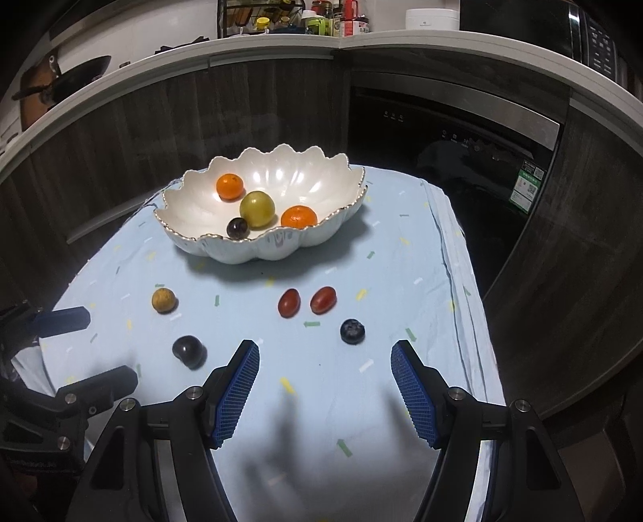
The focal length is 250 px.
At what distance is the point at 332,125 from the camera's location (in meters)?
0.679

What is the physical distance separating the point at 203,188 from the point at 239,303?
23.3 centimetres

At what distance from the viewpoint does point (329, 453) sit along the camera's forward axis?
5.61 inches

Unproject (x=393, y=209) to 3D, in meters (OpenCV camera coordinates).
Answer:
(0.106, -0.106, 0.360)

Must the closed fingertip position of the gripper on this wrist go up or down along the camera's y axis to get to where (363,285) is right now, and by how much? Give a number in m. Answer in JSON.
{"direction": "up", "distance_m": 0.030}

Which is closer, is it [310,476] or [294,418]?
[310,476]

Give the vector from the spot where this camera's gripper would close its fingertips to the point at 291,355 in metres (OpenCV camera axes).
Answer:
(-0.028, 0.028, 0.071)

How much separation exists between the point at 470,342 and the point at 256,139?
2.293ft

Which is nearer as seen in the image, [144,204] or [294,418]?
[294,418]

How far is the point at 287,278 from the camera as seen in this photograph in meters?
0.265

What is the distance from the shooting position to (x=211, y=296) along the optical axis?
24.5 cm

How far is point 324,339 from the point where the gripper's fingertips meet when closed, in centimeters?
8.5

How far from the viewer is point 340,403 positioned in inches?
6.73

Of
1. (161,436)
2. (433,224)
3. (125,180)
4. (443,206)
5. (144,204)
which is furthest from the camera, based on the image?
(125,180)

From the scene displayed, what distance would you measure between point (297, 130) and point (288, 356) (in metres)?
0.678

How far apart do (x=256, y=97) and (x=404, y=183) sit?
0.467 metres

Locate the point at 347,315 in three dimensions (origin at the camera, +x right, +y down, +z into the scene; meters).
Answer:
(0.022, 0.034, 0.230)

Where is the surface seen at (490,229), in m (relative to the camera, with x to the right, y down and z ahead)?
(0.319, -0.095, 0.395)

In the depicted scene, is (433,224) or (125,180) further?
(125,180)

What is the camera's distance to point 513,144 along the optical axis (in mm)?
276

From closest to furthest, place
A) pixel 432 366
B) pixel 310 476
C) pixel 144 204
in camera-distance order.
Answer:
pixel 310 476, pixel 432 366, pixel 144 204

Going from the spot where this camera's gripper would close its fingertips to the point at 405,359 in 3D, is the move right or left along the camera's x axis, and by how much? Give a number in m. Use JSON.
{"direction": "right", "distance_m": 0.034}

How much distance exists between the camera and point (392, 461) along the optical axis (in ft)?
0.442

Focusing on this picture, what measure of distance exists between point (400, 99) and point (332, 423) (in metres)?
0.621

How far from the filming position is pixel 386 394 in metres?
0.175

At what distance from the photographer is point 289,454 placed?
14.2 cm

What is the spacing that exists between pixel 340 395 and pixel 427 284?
0.151 m
